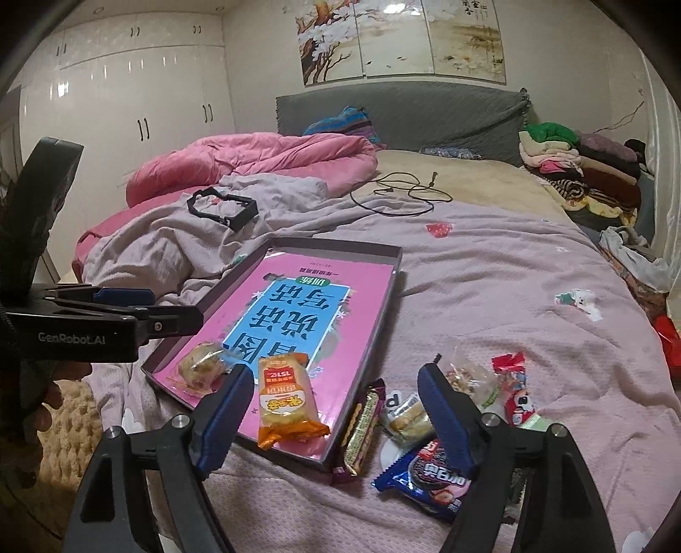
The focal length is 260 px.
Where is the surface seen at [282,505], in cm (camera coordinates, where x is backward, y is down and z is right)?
(-14.7, 15.7, -4.2)

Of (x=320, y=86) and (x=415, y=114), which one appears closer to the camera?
(x=415, y=114)

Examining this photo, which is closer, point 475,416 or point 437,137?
point 475,416

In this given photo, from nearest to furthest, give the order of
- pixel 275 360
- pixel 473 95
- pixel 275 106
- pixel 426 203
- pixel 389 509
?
pixel 389 509 < pixel 275 360 < pixel 426 203 < pixel 473 95 < pixel 275 106

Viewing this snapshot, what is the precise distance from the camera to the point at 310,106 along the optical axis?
6.108ft

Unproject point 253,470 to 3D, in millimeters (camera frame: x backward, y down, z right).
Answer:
(-166, 137, -67)

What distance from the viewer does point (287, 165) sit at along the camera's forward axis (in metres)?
0.83

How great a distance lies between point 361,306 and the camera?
31.5 cm

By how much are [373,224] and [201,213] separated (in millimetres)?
350

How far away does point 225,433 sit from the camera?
0.08 m

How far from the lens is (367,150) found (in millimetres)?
947

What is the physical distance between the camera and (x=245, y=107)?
2.19 metres

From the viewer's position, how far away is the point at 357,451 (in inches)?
6.39

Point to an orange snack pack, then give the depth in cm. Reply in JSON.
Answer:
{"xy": [285, 400], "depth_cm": 18.2}

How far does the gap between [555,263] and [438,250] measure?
228mm

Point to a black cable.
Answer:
[407,186]

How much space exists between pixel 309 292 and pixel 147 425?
0.26m

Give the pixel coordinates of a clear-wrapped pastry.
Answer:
[200,362]

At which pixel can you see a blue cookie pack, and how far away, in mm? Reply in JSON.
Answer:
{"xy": [430, 481], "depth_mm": 140}

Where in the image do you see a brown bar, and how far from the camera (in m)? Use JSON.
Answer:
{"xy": [362, 430], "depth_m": 0.173}

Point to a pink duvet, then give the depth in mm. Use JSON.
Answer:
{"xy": [256, 157], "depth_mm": 868}

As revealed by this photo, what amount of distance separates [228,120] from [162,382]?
3.12 meters

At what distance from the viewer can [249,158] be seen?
84.9 cm
